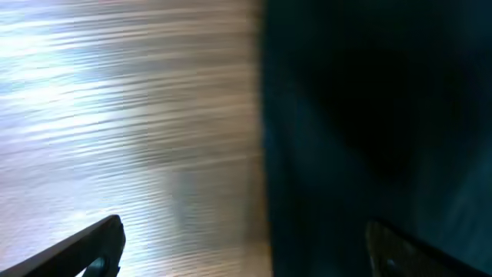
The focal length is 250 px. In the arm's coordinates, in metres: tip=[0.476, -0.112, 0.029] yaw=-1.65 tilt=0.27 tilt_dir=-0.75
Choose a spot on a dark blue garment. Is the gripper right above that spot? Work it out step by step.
Dark blue garment: at (377, 70)
Spot straight below the gripper: (232, 185)
Error right in the image ≈ 0.075 m
Error up in the image ≈ 0.059 m
Image right, in the arm's axes = (cos(yaw), sin(yaw)) = (cos(-1.65), sin(-1.65)) = (-0.079, -0.997)
Image up, in the arm's axes = (-sin(yaw), cos(yaw)) = (0.997, -0.079)
Move = error right * image right + error up * image up = 0.075 * (-0.079, -0.997) + 0.059 * (0.997, -0.079) = (0.053, -0.079) m
New position = tip + move = (0.476, -0.112) + (0.053, -0.079) = (0.529, -0.191) m
Distance to move = sqrt(0.053^2 + (-0.079)^2) = 0.095 m
Lined up (within 0.02 m)? 0.095 >= 0.02, so no
